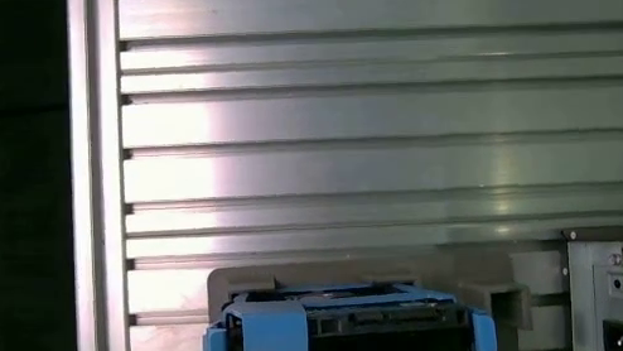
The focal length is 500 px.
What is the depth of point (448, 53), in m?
0.363
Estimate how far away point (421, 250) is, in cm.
36.0
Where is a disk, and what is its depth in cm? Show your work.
Location: (346, 335)
Endpoints: (206, 336), (493, 320)
Span in pixels = sqrt((493 - 206)^2 + (336 - 320)^2) = 287 px
Real span: about 11.3 cm
Distance from the camera = focal length * real span / span in pixels = 500 * 11.3 / 287 = 19.7 cm
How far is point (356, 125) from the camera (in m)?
0.361
